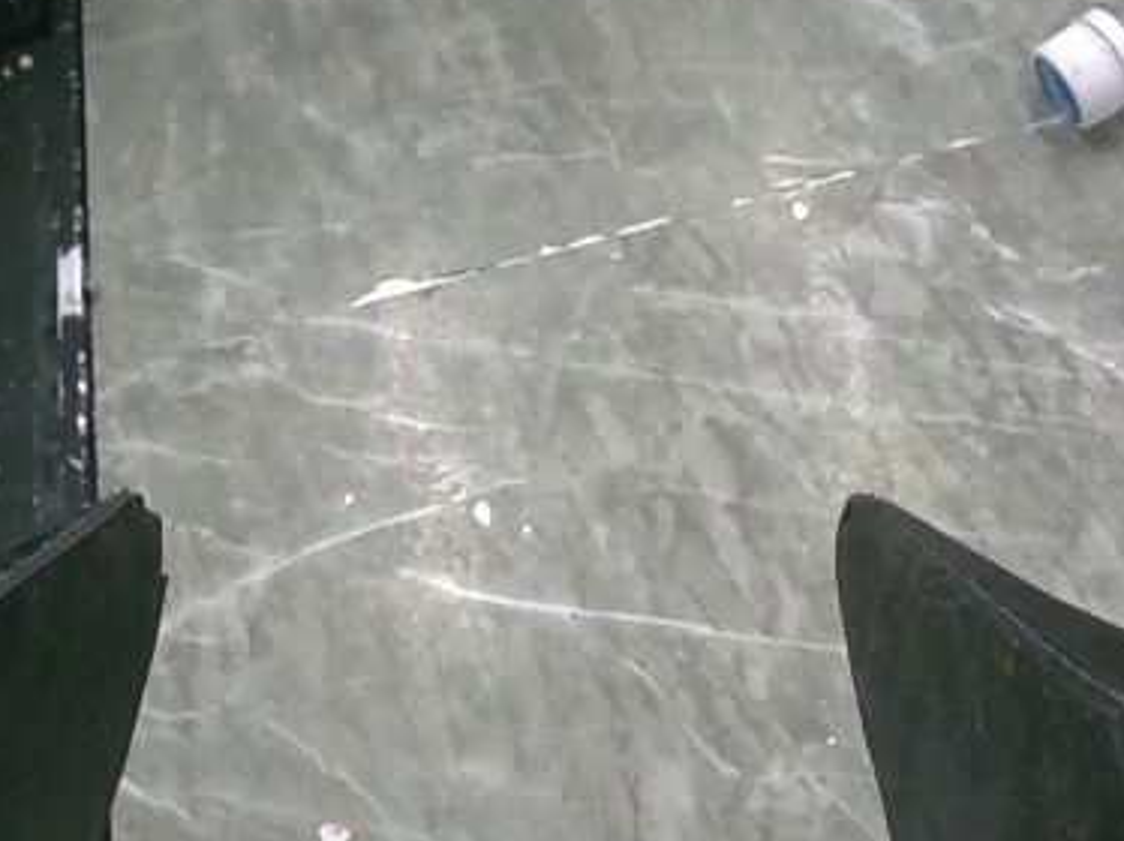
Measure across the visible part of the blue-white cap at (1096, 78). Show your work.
True span ≈ 3.2 cm
Edge pixels: (1067, 24), (1117, 116)
Apparent span = √((1117 - 1067)² + (116 - 24)²) = 105 px
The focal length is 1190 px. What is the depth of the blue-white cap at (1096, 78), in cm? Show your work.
Depth = focal length × true span / apparent span = 1190 × 3.2 / 105 = 36.3 cm
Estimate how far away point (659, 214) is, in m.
0.397
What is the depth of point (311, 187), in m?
0.431
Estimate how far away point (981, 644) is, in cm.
9.8
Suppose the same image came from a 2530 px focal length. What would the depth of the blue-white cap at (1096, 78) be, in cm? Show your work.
Depth = focal length × true span / apparent span = 2530 × 3.2 / 105 = 77.1 cm
